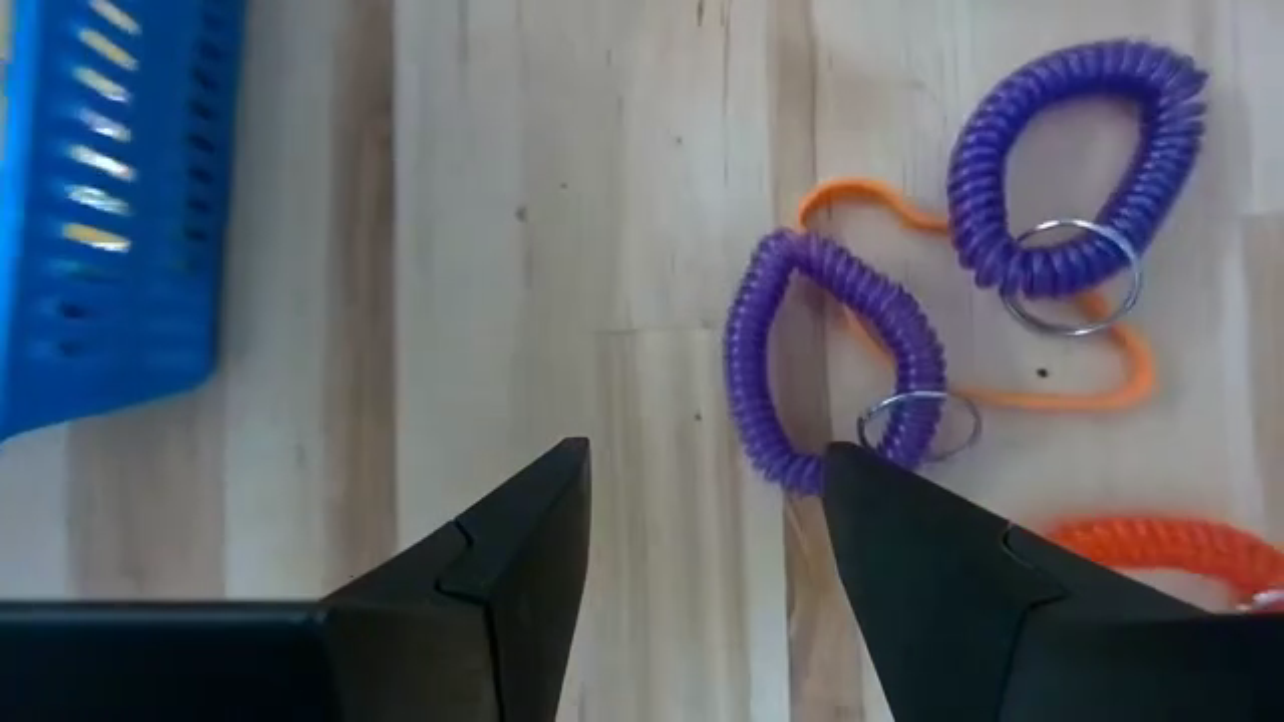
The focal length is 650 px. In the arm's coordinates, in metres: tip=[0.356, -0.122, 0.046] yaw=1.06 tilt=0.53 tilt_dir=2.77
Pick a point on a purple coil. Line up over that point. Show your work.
Purple coil: at (1126, 69)
Going straight down, the gripper lands at: (705, 479)
Gap right in the image ~ 0.085 m
Gap up in the image ~ 0.080 m
Image right, in the arm's axes = (cos(yaw), sin(yaw)) = (cos(1.06), sin(1.06)) = (0.489, 0.872)
Image up, in the arm's axes = (-sin(yaw), cos(yaw)) = (-0.872, 0.489)
Move = gap right * image right + gap up * image up = 0.085 * (0.489, 0.872) + 0.080 * (-0.872, 0.489) = (-0.028, 0.113) m
New position = tip + move = (0.356, -0.122) + (-0.028, 0.113) = (0.328, -0.009) m
Distance to move = sqrt((-0.028)**2 + 0.113**2) = 0.116 m
Lined up before the move (within 0.02 m)? 0.116 >= 0.02, so no
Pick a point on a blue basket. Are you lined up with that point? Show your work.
Blue basket: at (123, 67)
Going straight down, the gripper lands at: (705, 479)
Gap right in the image ~ -0.109 m
Gap up in the image ~ 0.078 m
Image right, in the arm's axes = (cos(yaw), sin(yaw)) = (cos(1.06), sin(1.06)) = (0.489, 0.872)
Image up, in the arm's axes = (-sin(yaw), cos(yaw)) = (-0.872, 0.489)
Move = gap right * image right + gap up * image up = -0.109 * (0.489, 0.872) + 0.078 * (-0.872, 0.489) = (-0.121, -0.057) m
New position = tip + move = (0.356, -0.122) + (-0.121, -0.057) = (0.235, -0.179) m
Distance to move = sqrt((-0.121)**2 + (-0.057)**2) = 0.134 m
Lined up (within 0.02 m)? 0.134 >= 0.02, so no
